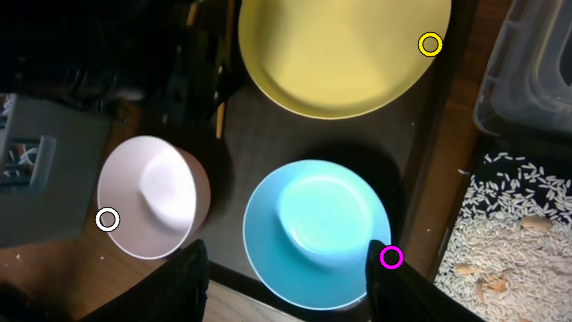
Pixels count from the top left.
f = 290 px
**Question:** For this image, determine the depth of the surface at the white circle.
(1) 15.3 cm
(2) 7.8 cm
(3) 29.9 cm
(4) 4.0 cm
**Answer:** (3)

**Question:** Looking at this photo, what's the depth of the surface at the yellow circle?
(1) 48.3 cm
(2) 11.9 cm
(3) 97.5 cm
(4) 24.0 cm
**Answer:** (4)

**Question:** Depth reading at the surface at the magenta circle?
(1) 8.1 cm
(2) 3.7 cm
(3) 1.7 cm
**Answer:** (1)

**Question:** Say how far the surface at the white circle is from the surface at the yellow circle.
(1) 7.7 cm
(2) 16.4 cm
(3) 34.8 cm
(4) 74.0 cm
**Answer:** (3)

